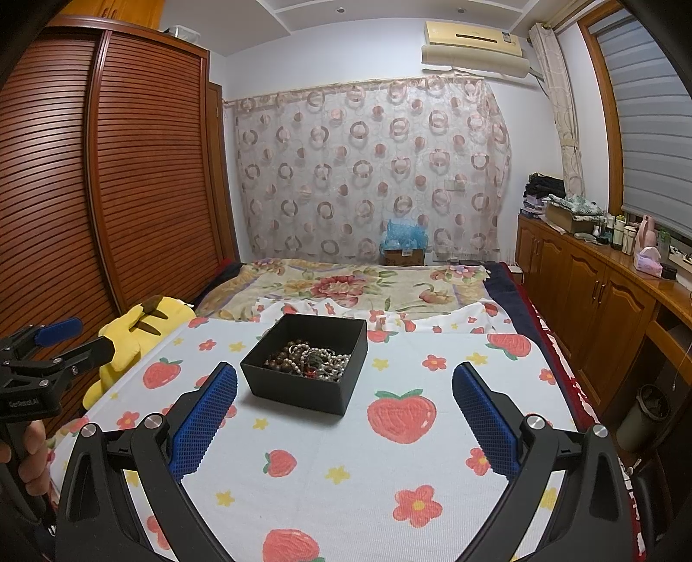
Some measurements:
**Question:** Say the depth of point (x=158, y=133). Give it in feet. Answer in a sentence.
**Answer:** That's 2.6 ft.

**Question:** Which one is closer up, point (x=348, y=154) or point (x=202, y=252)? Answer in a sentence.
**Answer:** Point (x=202, y=252) sits closer.

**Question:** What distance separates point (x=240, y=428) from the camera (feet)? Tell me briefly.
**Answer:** Close to 0.9 ft.

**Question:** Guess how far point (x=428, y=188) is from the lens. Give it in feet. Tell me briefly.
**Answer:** Estimated at 6.3 ft.

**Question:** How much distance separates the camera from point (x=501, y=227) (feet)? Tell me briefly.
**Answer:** 6.2 ft or so.

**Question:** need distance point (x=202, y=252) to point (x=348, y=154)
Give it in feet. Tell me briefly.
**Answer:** Best guess: 4.5 ft.

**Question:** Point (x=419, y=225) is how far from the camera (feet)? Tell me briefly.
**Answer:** About 6.7 ft.

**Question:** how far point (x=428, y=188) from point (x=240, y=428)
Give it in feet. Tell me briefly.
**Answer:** Roughly 6.8 ft.

